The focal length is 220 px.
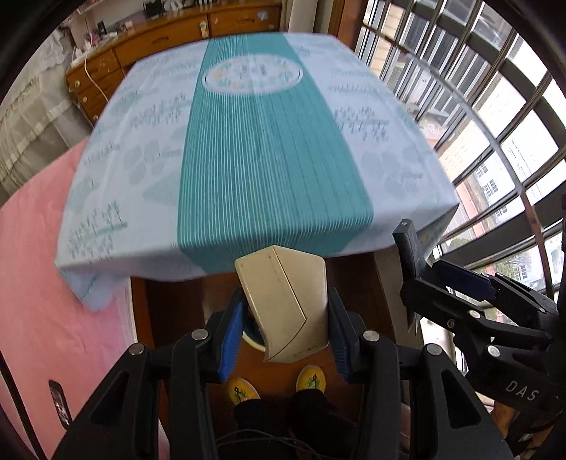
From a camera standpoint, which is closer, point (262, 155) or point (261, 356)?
point (262, 155)

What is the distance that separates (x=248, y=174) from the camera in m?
0.254

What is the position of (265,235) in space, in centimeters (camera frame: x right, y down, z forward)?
(-1.8, -0.4, 23.5)

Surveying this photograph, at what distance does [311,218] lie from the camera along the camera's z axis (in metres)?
0.238

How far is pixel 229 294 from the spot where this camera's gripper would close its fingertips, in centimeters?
76.4

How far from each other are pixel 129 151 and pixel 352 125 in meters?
0.357

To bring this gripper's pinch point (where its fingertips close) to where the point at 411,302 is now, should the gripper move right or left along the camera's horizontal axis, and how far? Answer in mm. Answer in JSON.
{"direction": "right", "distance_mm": 77}

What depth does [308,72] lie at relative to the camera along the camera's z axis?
0.352 m

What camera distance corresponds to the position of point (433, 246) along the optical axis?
14.42 inches

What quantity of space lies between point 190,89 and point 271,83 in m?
0.157

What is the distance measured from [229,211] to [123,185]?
0.564 ft

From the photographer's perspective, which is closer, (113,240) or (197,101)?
(113,240)

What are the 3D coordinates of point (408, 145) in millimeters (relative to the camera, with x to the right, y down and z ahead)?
(208, -155, 294)

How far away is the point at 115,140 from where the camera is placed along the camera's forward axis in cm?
27.3

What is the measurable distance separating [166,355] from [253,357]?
81.2cm

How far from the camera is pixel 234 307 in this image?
0.310 ft

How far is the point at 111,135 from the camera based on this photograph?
278mm

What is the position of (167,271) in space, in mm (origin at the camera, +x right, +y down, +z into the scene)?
(-162, 45, 276)

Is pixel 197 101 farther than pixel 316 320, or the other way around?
pixel 197 101

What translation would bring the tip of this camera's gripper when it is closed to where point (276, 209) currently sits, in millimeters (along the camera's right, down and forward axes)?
(-6, -67, 109)

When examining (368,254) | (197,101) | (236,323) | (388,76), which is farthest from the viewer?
(368,254)

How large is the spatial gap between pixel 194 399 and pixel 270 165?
0.837 ft

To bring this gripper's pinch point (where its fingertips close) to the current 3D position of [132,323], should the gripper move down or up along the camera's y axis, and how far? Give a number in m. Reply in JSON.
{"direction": "down", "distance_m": 0.217}

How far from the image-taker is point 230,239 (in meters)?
0.229

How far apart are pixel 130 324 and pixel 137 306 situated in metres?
0.090

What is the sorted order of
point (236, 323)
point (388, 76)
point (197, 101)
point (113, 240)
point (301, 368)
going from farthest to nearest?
point (301, 368), point (388, 76), point (197, 101), point (113, 240), point (236, 323)

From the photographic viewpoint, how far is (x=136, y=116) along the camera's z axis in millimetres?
293
